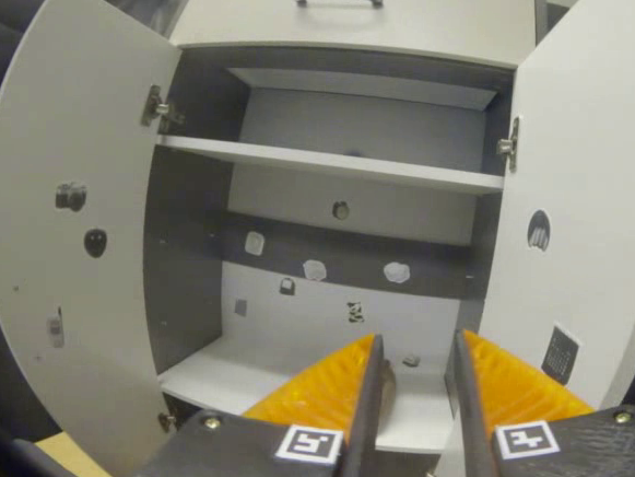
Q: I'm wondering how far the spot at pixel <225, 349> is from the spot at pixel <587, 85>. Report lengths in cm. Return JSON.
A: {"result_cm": 78.6}
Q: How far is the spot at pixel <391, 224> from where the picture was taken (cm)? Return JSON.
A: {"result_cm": 65.9}
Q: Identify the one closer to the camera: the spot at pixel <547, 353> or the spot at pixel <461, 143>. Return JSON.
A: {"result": "spot at pixel <547, 353>"}
